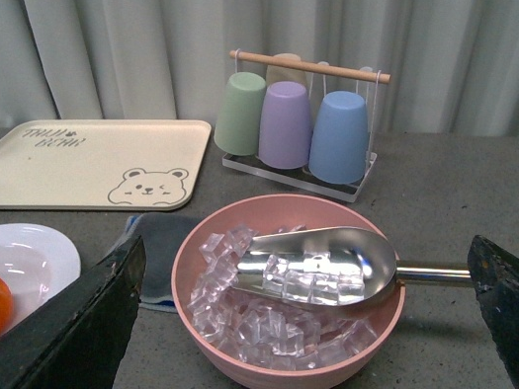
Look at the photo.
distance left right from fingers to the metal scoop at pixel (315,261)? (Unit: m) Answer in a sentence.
Measured left/right from the fingertips, the metal scoop at pixel (315,261) sits 0.036 m to the right.

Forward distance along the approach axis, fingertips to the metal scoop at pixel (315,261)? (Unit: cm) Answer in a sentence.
The along-axis distance from the fingertips to the metal scoop at pixel (315,261) works out to 18.7 cm.

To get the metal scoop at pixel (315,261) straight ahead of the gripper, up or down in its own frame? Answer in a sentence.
For pointing at the metal scoop at pixel (315,261), the required vertical shift in the gripper's frame is down.

